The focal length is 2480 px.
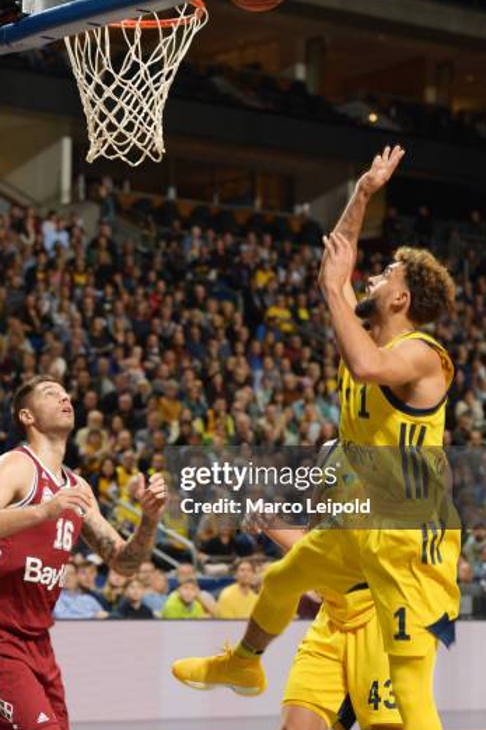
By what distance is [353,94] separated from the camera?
131 feet

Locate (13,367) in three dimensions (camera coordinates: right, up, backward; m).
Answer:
(-2.06, -0.03, -22.21)

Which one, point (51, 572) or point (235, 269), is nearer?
point (51, 572)

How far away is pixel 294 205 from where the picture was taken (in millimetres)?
40342

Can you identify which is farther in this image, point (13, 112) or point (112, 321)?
point (13, 112)

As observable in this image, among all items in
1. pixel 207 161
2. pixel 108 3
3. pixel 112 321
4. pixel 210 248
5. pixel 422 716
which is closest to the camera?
pixel 422 716

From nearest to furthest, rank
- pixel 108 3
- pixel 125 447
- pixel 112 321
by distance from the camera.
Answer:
pixel 108 3
pixel 125 447
pixel 112 321

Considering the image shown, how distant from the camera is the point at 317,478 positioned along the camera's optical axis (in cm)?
907

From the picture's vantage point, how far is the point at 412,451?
8.41 metres

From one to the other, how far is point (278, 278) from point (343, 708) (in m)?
21.8

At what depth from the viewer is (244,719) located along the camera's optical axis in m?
16.9

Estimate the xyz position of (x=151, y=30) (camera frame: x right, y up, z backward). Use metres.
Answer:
(-0.49, 1.80, -13.30)

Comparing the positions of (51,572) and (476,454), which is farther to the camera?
(476,454)

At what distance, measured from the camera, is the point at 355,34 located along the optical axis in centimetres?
3966

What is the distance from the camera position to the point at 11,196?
1322 inches

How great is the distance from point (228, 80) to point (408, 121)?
3.86 metres

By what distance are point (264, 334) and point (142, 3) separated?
19.4 meters

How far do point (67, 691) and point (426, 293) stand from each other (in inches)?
308

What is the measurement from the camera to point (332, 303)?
26.0 ft

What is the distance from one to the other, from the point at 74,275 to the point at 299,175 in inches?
541

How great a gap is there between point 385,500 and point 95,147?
457cm

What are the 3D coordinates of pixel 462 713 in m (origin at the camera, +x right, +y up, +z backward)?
(1.59, -2.51, -17.89)

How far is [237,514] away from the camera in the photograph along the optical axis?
988cm
